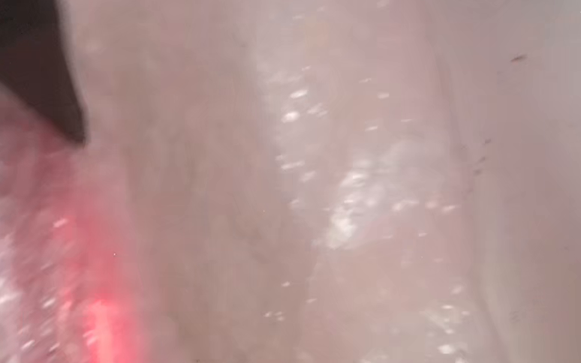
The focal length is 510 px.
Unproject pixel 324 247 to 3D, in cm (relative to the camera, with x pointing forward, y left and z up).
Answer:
(19.8, -1.1, -2.3)

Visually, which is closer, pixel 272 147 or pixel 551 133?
pixel 272 147

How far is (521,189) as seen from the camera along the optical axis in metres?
0.22

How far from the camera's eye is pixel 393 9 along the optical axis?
21.9 cm

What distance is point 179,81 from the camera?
196 mm

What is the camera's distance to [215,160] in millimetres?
195

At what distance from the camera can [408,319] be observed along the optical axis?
201mm

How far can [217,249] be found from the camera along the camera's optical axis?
0.622 feet

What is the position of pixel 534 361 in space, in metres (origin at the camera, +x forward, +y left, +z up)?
(0.208, -0.085, -0.062)

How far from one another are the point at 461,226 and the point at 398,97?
5.1 centimetres

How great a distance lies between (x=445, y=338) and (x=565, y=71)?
0.11 metres

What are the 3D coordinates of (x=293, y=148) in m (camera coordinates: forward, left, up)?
(0.202, 0.001, 0.011)

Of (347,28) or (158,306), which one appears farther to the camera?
(347,28)

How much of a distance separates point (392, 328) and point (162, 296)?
8.6 centimetres

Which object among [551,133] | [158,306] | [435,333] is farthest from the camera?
[551,133]

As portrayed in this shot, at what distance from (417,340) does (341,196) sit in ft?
0.18

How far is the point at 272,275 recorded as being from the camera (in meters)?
0.19

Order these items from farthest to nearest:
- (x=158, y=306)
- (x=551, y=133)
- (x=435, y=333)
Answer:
(x=551, y=133)
(x=435, y=333)
(x=158, y=306)

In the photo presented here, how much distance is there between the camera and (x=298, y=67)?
8.15 inches

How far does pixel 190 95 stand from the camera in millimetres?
196

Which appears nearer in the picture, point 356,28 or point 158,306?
point 158,306

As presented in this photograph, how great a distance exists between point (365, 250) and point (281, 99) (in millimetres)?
63

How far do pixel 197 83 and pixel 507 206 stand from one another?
124 millimetres
